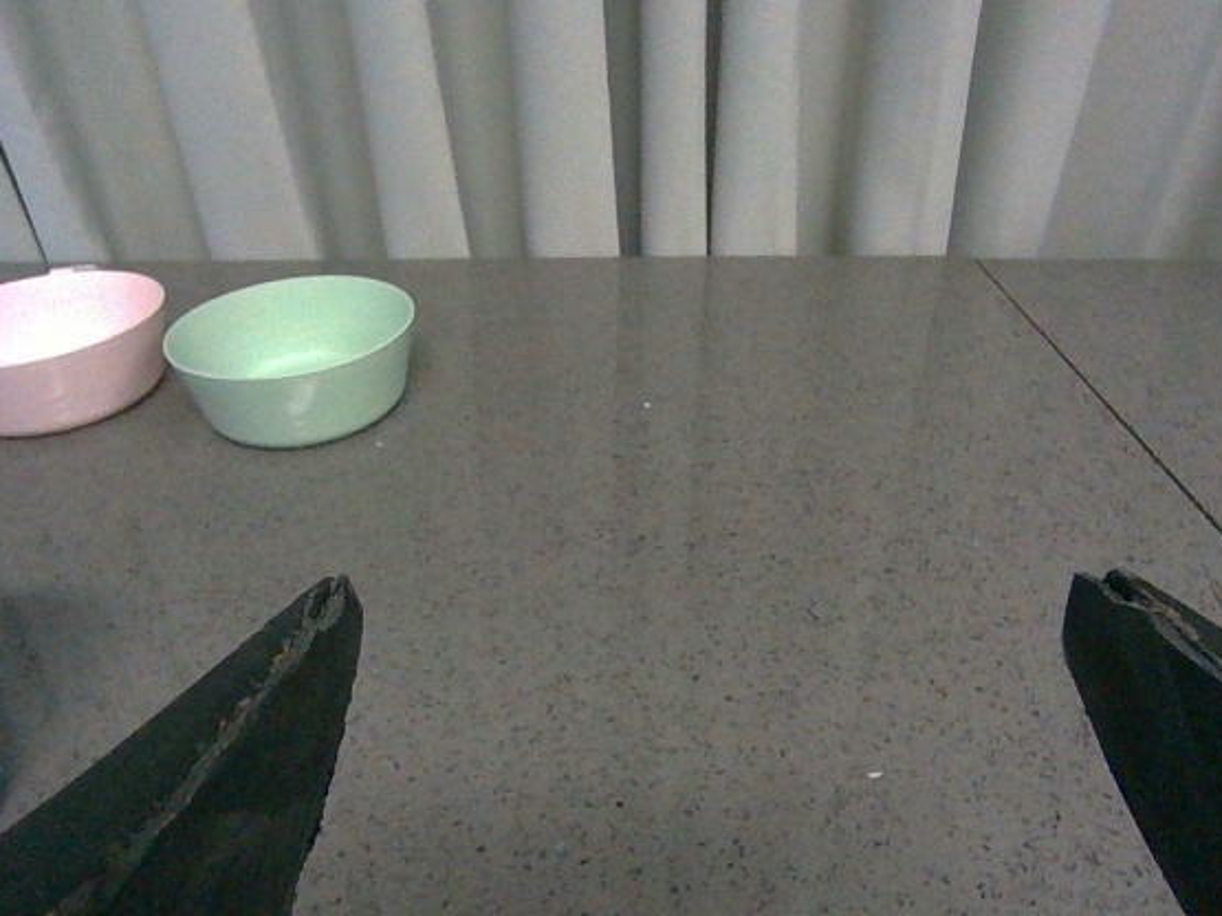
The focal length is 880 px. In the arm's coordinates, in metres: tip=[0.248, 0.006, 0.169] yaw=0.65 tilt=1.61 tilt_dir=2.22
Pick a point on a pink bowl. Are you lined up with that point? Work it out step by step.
Pink bowl: pixel (51, 371)
Where the gripper would land if it went straight down: below the picture
Gap right in the picture ~ -0.273 m
Gap up in the picture ~ 0.282 m
Picture right, in the arm's axes = (cos(yaw), sin(yaw)) = (cos(0.65), sin(0.65)) = (0.796, 0.605)
Picture up, in the arm's axes = (-sin(yaw), cos(yaw)) = (-0.605, 0.796)
Move = gap right * picture right + gap up * picture up = -0.273 * (0.796, 0.605) + 0.282 * (-0.605, 0.796) = (-0.388, 0.059) m
Goal = tip + move = (0.248, 0.006) + (-0.388, 0.059) = (-0.140, 0.065) m
Length of the move = sqrt((-0.388)**2 + 0.059**2) = 0.392 m
Lined up (within 0.02 m)? 0.392 >= 0.02, so no
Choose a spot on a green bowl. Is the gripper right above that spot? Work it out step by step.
Green bowl: pixel (324, 386)
Where the gripper would land if it went straight down: below the picture
Gap right in the picture ~ -0.143 m
Gap up in the picture ~ 0.270 m
Picture right, in the arm's axes = (cos(yaw), sin(yaw)) = (cos(0.65), sin(0.65)) = (0.796, 0.605)
Picture up, in the arm's axes = (-sin(yaw), cos(yaw)) = (-0.605, 0.796)
Move = gap right * picture right + gap up * picture up = -0.143 * (0.796, 0.605) + 0.270 * (-0.605, 0.796) = (-0.277, 0.128) m
Goal = tip + move = (0.248, 0.006) + (-0.277, 0.128) = (-0.029, 0.134) m
Length of the move = sqrt((-0.277)**2 + 0.128**2) = 0.305 m
Lined up (within 0.02 m)? 0.305 >= 0.02, so no
